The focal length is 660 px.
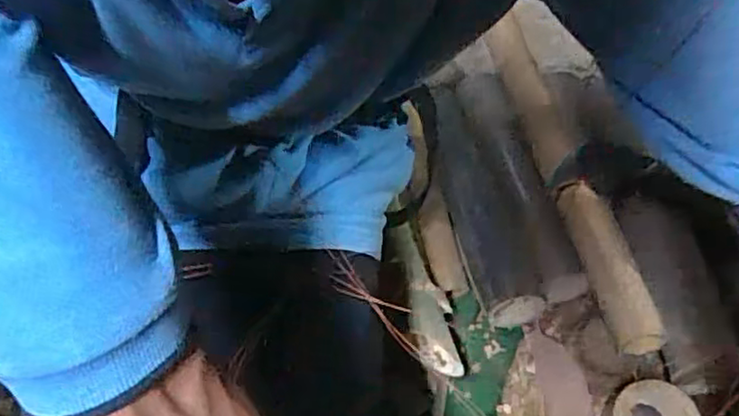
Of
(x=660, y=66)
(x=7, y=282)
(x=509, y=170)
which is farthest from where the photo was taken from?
(x=509, y=170)

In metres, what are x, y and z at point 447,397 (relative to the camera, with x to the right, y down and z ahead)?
(0.084, 0.203, 0.707)

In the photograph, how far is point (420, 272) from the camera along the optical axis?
0.722 metres

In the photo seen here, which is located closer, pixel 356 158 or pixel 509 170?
pixel 356 158

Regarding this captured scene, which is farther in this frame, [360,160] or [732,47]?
[360,160]

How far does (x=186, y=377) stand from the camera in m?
0.261

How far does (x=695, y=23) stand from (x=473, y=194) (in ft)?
1.756

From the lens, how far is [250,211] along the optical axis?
505mm

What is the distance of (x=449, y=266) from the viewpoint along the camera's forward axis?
2.561 feet

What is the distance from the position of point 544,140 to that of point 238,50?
0.563 metres

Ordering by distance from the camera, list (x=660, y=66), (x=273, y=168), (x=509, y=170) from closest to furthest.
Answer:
(x=660, y=66) < (x=273, y=168) < (x=509, y=170)

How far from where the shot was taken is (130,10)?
0.259 meters

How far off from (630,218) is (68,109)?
2.050 ft

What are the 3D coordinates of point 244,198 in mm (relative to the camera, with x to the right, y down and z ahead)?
(-96, -7, 506)

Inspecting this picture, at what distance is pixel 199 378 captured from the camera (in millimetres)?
264

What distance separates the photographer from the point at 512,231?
75.7 cm

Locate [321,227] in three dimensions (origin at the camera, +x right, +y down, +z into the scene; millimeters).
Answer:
(-39, 16, 536)

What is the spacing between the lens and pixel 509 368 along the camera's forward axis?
28.96 inches

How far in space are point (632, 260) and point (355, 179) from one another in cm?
32.0

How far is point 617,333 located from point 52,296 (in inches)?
23.02

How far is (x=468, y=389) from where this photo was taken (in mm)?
713

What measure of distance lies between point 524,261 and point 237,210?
361mm

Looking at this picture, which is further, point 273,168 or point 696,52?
point 273,168
